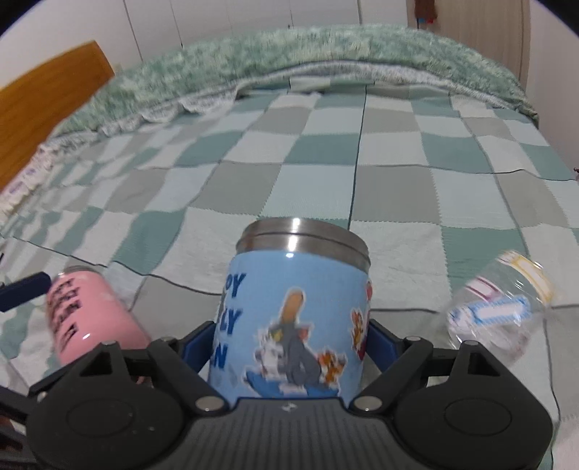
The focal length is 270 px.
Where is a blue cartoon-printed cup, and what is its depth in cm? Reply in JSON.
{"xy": [292, 319], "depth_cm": 9.7}
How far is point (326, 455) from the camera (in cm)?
4.1
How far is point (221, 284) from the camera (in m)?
0.240
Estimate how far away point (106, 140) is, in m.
0.619
